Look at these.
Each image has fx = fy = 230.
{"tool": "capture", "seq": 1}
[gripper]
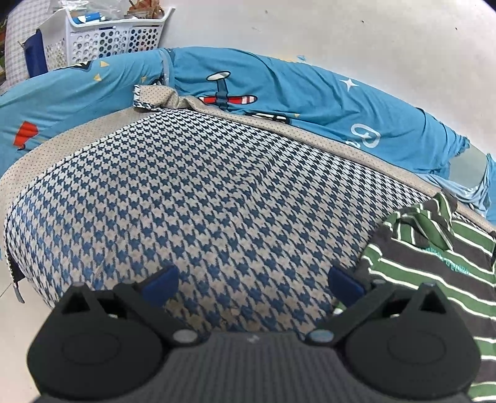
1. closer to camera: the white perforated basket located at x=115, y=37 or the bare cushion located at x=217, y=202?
bare cushion
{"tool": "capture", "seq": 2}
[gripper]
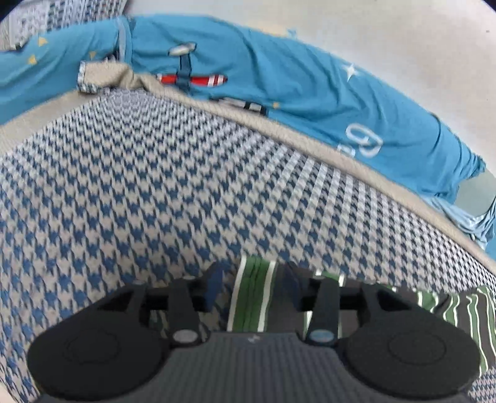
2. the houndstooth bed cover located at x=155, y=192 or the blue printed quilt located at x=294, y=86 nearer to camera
houndstooth bed cover
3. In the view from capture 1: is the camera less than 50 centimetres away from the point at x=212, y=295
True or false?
true
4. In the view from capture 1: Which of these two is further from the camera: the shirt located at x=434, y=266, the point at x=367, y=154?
point at x=367, y=154
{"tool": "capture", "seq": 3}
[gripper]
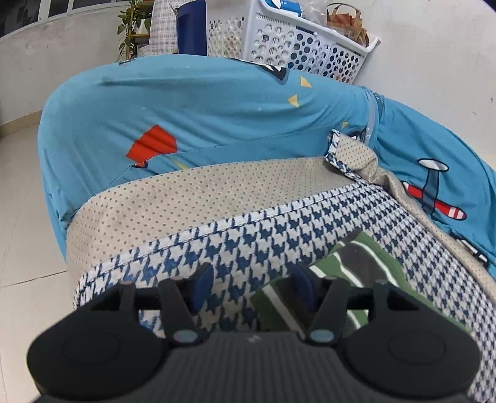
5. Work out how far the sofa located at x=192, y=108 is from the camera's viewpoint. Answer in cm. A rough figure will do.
24
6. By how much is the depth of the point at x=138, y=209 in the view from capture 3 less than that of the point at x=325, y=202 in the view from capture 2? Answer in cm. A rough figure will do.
8
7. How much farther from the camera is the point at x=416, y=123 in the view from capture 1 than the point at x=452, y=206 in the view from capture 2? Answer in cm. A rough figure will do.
7
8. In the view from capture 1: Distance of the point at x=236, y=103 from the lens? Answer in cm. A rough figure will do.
54
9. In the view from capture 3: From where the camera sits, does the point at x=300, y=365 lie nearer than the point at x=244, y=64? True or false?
true
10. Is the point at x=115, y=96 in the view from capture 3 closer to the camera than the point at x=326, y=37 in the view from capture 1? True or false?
true
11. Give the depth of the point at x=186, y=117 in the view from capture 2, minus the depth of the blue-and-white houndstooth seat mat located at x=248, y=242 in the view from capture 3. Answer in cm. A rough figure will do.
11
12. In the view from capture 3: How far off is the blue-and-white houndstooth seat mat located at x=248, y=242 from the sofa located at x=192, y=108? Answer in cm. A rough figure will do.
16
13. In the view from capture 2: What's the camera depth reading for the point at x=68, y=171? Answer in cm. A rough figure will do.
22
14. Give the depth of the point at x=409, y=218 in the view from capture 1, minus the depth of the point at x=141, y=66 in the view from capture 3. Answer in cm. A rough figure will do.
14
